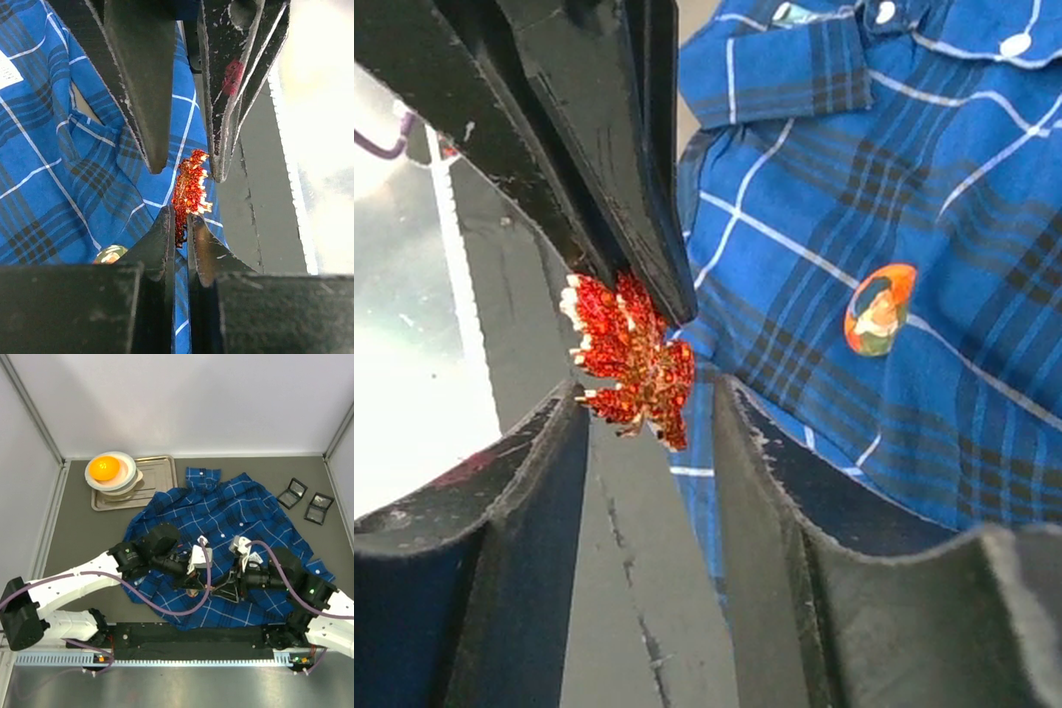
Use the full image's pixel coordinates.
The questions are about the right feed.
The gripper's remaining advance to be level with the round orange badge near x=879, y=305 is 108 mm.
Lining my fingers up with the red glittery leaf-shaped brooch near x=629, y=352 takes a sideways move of 4 mm left.
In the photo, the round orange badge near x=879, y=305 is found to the right of the gripper.
